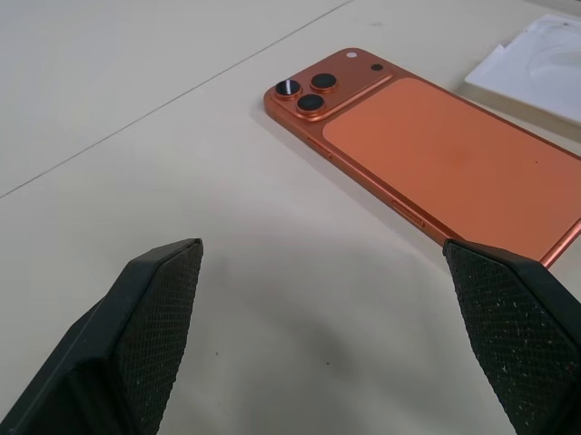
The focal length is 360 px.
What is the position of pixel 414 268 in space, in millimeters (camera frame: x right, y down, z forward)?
(48, 20, 139)

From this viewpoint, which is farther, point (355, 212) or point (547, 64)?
point (547, 64)

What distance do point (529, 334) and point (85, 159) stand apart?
213mm

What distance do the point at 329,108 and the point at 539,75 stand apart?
127mm

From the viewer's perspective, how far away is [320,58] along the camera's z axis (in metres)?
0.239

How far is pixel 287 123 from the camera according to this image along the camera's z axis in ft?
0.631

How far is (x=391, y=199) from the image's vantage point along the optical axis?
15.2cm

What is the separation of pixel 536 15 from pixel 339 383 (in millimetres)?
278

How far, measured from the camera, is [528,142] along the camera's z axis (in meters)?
0.164

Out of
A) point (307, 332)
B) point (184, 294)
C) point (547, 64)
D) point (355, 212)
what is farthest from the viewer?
point (547, 64)

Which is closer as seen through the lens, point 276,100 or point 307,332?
point 307,332

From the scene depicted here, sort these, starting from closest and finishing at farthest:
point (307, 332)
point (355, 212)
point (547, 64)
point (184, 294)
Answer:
point (184, 294) < point (307, 332) < point (355, 212) < point (547, 64)

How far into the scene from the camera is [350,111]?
187 mm

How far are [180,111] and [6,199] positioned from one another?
0.340ft

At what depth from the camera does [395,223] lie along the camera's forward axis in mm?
155

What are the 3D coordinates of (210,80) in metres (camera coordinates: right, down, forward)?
(-0.054, -0.090, 0.231)

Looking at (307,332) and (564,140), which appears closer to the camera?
(307,332)

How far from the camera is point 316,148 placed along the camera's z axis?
182 mm

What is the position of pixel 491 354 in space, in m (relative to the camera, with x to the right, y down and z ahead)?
(0.044, 0.031, 0.078)

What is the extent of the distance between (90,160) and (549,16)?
30.6 cm

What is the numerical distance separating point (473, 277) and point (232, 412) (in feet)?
0.258

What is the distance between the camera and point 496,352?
7.6 cm

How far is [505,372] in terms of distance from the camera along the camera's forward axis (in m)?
0.073
